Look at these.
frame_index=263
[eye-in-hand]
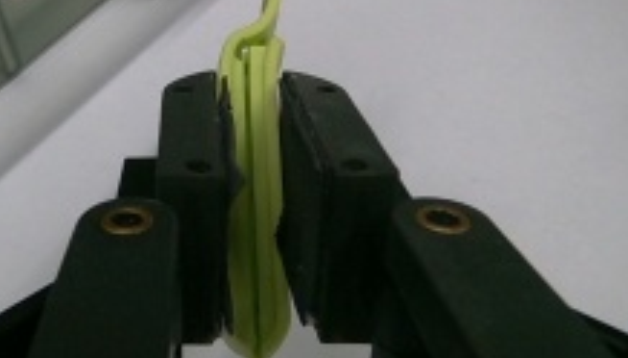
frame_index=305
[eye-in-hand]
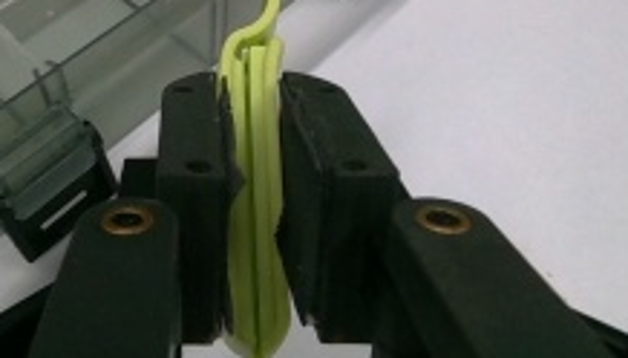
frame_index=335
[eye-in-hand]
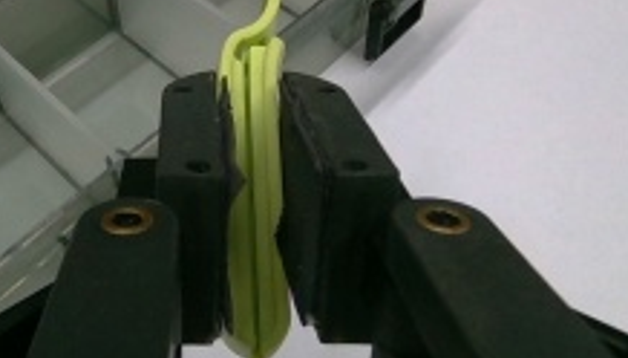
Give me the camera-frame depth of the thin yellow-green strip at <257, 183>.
It's roughly 9.3 centimeters from the lens.
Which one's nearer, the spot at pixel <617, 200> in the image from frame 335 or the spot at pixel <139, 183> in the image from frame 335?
Pretty sure it's the spot at pixel <139, 183> in the image from frame 335.
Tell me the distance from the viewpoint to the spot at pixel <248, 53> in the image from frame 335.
It's 9.7 centimeters away.
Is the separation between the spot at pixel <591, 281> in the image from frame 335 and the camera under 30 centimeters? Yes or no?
Yes.
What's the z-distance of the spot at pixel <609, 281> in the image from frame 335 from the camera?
It's roughly 18.2 centimeters from the lens.
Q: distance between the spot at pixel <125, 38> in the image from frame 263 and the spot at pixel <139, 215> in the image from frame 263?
I'd say 10.9 centimeters.
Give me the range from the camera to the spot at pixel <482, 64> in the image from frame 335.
Its depth is about 21.7 centimeters.
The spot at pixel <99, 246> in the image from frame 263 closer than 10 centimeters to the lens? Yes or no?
Yes.
